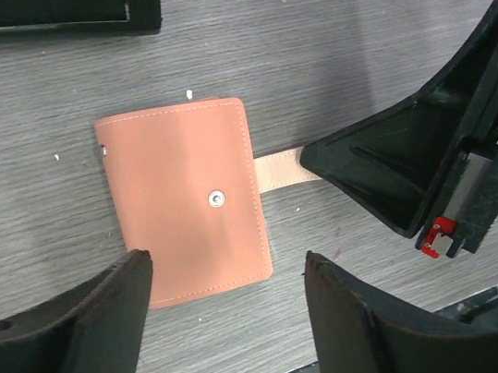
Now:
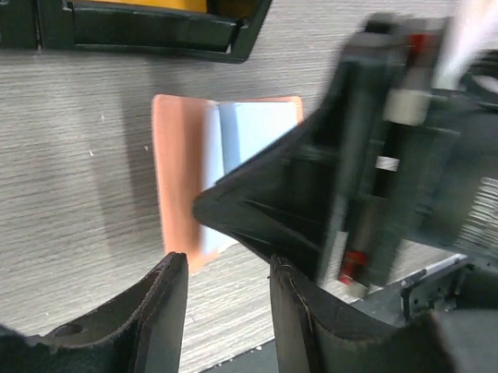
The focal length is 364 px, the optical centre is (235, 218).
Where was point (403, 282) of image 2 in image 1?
[460, 307]
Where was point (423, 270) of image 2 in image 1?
[494, 289]
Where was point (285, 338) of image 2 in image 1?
on the gripper
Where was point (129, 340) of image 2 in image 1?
on the gripper
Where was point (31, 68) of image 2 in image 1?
out of view
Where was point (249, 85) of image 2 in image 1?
[193, 62]
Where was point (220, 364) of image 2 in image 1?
out of view
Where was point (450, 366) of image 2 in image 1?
on the gripper
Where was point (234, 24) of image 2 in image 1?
out of view
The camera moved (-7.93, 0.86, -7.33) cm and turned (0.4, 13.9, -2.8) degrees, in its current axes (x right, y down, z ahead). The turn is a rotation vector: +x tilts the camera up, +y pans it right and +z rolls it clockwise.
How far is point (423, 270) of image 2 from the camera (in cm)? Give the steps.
Match in image 1: (494, 289)
Lens distortion: small
With the camera's turn undone = (494, 289) rotated by (-0.4, -13.9, 2.8) degrees = (376, 292)
Shift in x = 376 - 423 = -47 px
Pixels from centre = 376 - 235 = 141 px
Depth = (focal length * move right - pixels from centre * move ahead) / shift = (364 * (-7.93) - 141 * (-7.33)) / (-47) = (-2886.52 - (-1033.53)) / (-47) = -1852.99 / (-47) = 39.4 cm
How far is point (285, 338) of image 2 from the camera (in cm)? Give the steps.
Match in image 1: it moves with the camera, so can't triangulate
Depth by eye ~ 10.5 cm
